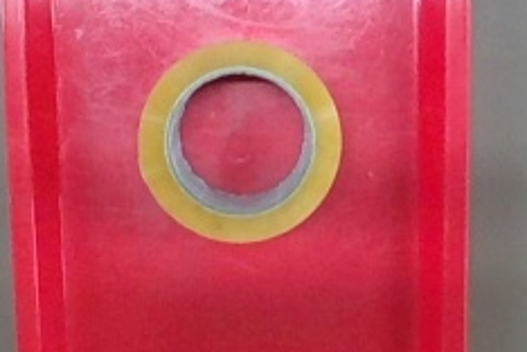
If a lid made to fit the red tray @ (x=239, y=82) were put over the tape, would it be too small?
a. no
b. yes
a. no
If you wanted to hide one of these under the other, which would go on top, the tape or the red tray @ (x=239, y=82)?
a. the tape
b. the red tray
b. the red tray
